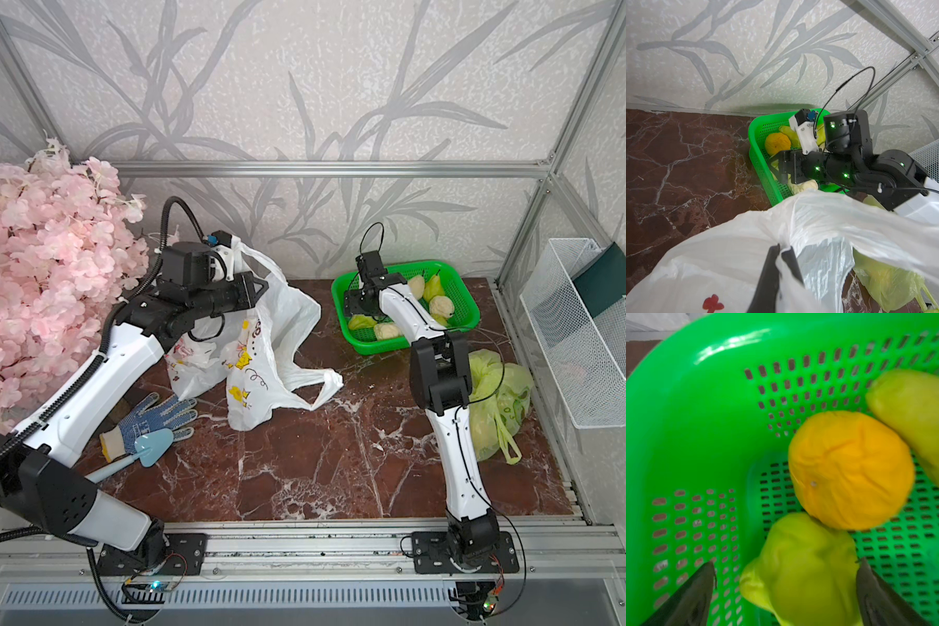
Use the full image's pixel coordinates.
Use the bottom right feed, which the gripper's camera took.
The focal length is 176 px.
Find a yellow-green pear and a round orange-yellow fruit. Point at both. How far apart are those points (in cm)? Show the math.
Yellow-green pear: pixel (805, 570), depth ≈ 8.5 cm
Round orange-yellow fruit: pixel (850, 470), depth ≈ 8.7 cm
Difference across the image ≈ 5.0 cm
Depth difference = 8.7 - 8.5 = 0.2 cm
Distance = √(difference across the image² + depth difference²) = √(5.0² + 0.2²) = 5.0 cm
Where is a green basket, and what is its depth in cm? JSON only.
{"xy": [668, 427], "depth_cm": 8.8}
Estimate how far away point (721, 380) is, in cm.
8.6
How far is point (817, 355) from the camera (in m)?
0.08
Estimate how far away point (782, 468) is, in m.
0.15
